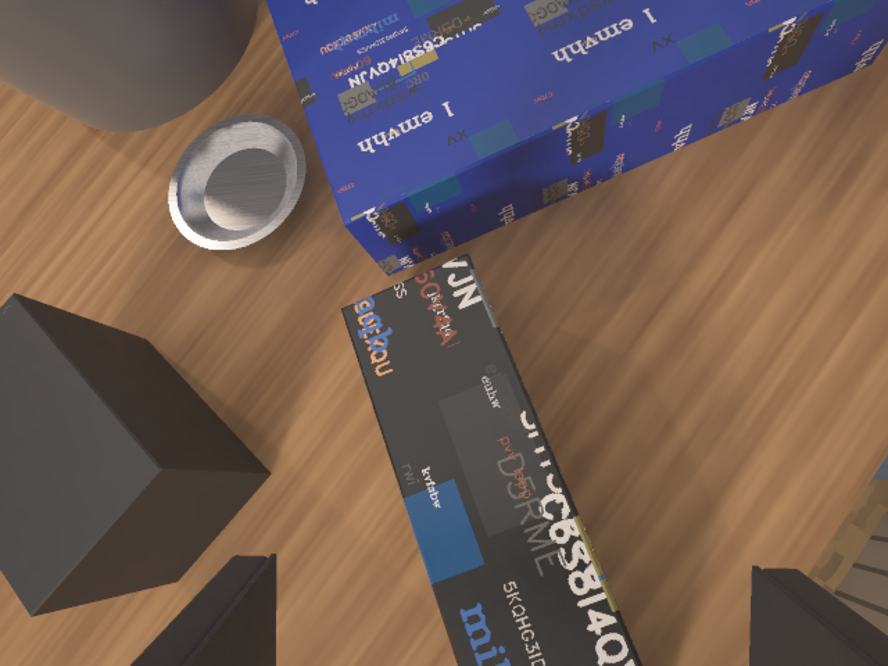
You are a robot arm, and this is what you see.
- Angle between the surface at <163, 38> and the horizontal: 83°
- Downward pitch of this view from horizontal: 71°
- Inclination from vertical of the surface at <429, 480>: 90°
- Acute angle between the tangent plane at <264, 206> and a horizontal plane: 0°
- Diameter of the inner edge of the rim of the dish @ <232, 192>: 0.049 m
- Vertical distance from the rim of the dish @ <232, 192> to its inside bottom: 0.006 m
